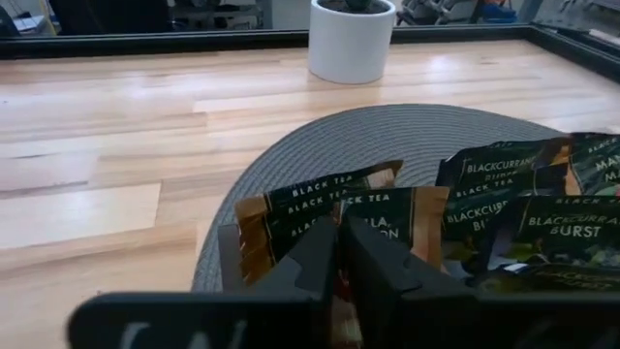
Looking at the white pot and the dark tea sachet @ (482,164), what sits nearer the lens is the dark tea sachet.
Measured in 3D, the distance from the white pot @ (350,35) to the dark tea sachet @ (482,164) is 9 in.
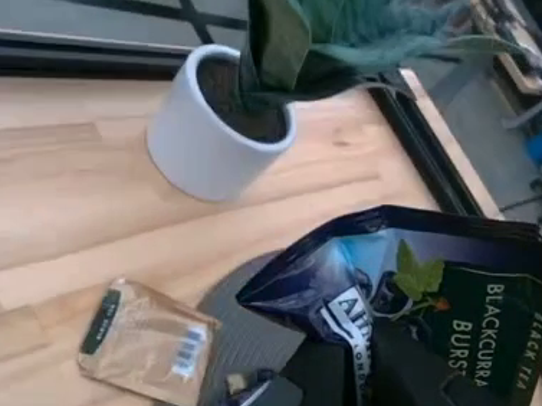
Measured in 3D, the distance from the tan sachet @ (144,352) to the potted plant @ (327,41) is 8 in.
